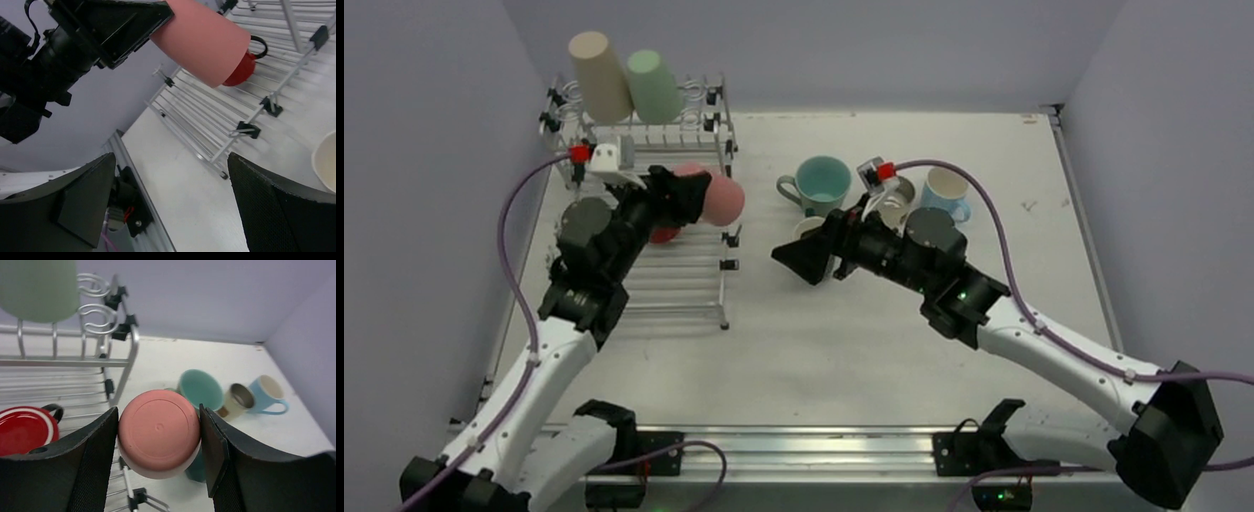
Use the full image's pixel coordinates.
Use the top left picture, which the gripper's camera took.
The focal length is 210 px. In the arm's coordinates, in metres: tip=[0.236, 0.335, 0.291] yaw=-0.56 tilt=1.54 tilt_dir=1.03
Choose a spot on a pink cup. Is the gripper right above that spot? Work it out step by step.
Pink cup: at (201, 44)
Spot straight below the gripper: (278, 225)
Offset right in the image ≈ 0.031 m, after correcting for the viewing angle (in raw pixels, the point is left of the landing spot)
Offset up in the image ≈ 0.140 m
Image right, in the arm's axes = (cos(yaw), sin(yaw)) = (cos(-0.56), sin(-0.56)) = (0.847, -0.531)
Image up, in the arm's axes = (-sin(yaw), cos(yaw)) = (0.531, 0.847)
Move = offset right · image right + offset up · image up = 0.031 · (0.847, -0.531) + 0.140 · (0.531, 0.847) = (0.101, 0.102) m
Goal = tip + move = (0.236, 0.335) + (0.101, 0.102) = (0.337, 0.437) m
Distance to move = √(0.101² + 0.102²) = 0.144 m
Lined up (within 0.02 m)? 0.144 ≥ 0.02, so no
